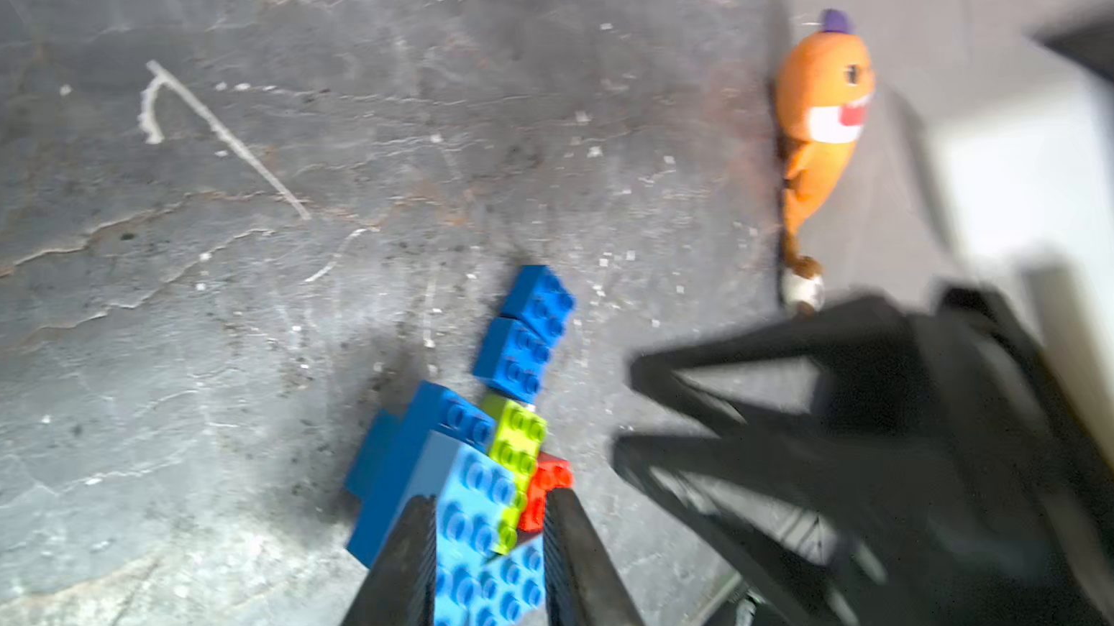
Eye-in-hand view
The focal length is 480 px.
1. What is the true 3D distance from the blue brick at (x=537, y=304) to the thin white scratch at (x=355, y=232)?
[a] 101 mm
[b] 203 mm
[a]
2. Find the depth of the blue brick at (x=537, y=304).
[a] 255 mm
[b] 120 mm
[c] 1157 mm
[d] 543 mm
[a]
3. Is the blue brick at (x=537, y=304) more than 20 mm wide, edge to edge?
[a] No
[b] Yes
[b]
